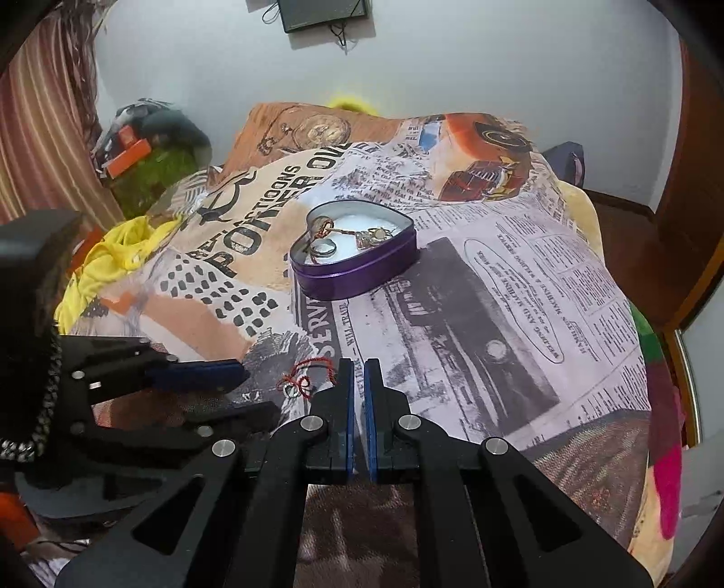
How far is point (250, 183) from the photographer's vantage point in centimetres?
34.8

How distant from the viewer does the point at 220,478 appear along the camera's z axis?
0.175 feet

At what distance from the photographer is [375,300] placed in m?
0.20

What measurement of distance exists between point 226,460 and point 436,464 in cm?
5.5

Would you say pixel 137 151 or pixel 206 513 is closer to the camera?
pixel 206 513

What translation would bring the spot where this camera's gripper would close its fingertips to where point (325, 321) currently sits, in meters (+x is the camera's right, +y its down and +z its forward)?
(-0.020, -0.020, 0.067)

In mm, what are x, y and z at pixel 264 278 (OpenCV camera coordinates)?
(-79, -18, 242)

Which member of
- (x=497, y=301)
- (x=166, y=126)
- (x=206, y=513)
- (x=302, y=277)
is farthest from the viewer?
(x=166, y=126)

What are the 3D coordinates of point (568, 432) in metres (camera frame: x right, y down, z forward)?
(0.116, 0.072, 0.104)

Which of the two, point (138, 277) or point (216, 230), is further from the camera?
point (216, 230)

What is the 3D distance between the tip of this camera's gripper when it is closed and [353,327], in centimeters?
6.0

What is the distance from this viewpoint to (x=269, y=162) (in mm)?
505

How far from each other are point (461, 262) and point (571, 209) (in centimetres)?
29.1

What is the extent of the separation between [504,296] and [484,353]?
5.3cm

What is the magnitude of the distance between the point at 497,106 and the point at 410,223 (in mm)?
1350

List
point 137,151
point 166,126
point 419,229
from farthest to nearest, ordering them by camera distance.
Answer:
point 166,126
point 137,151
point 419,229

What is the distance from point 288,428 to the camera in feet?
0.25

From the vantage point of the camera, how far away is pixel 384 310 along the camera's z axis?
0.19 m

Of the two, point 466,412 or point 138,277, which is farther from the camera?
point 138,277

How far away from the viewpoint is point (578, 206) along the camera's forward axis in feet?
1.07

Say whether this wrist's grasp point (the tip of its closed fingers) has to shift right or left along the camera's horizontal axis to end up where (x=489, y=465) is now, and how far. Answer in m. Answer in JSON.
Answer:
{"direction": "right", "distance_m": 0.035}

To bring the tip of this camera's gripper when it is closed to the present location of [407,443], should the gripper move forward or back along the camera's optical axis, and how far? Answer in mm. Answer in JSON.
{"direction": "back", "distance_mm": 56}

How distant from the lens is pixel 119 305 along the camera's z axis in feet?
0.62

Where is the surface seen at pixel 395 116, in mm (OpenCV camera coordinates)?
(213, -914, 1171)

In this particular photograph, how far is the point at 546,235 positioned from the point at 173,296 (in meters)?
0.35

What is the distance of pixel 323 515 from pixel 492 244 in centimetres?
23.6

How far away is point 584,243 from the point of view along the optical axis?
0.23 metres
